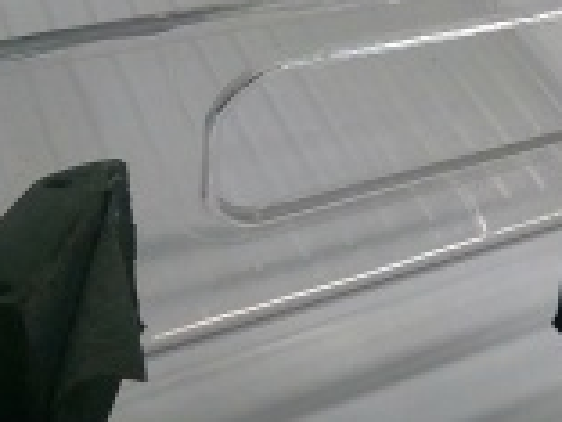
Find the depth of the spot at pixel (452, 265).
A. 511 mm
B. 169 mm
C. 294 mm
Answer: B. 169 mm
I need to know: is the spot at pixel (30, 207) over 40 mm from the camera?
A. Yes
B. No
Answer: A. Yes
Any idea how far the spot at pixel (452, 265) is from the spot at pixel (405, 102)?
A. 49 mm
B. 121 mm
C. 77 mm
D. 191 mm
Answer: A. 49 mm
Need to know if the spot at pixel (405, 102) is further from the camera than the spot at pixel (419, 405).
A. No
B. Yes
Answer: B. Yes
